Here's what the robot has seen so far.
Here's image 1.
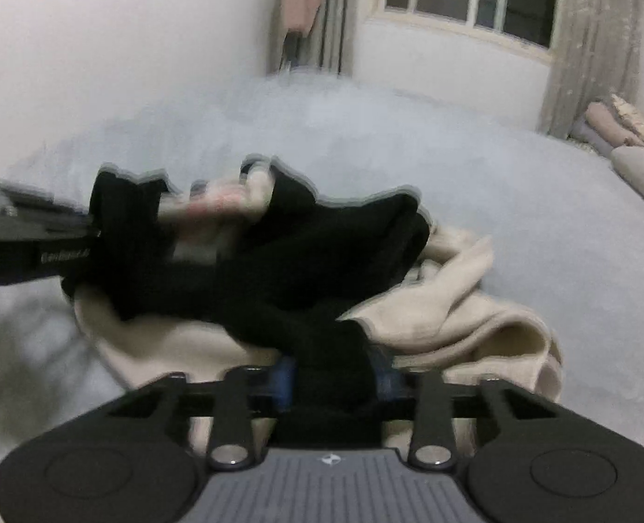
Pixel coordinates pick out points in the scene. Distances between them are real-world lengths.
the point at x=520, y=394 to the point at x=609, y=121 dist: 94.2 inches
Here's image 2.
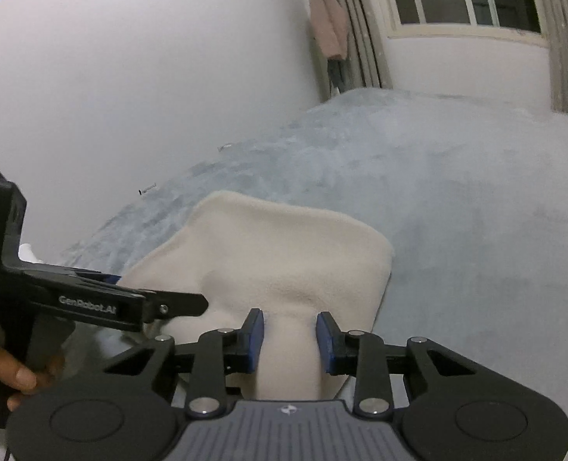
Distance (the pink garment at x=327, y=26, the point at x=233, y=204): 88.1 inches
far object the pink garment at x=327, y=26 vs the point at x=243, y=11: The pink garment at x=327, y=26
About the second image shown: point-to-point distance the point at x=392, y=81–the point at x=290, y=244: 99.3 inches
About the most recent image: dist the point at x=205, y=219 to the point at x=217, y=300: 2.9 inches
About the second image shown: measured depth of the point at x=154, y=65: 42.9 inches
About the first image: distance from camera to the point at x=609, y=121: 57.2 inches
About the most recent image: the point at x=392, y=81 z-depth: 83.4 inches
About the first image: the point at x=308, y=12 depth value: 71.9 inches
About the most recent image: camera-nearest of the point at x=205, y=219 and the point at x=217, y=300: The point at x=217, y=300
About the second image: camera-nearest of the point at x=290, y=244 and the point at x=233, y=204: The point at x=290, y=244
